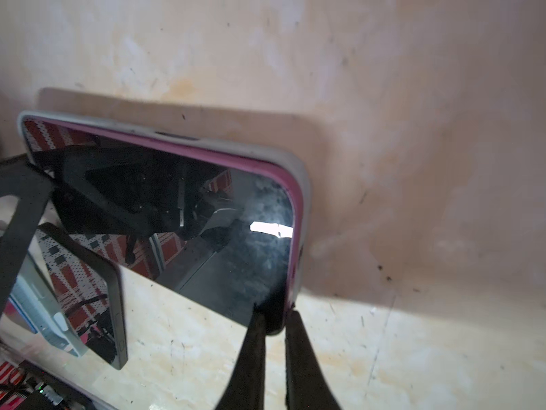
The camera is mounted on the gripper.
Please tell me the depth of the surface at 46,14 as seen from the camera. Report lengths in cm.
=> 8.4 cm.
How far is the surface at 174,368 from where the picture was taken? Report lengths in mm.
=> Close to 191 mm.
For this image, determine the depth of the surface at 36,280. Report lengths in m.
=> Maybe 0.217 m.
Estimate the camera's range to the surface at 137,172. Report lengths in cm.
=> About 8.9 cm from the camera.
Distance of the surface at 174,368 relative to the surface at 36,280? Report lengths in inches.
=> approx 6.0 in
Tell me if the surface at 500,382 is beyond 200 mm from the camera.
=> no
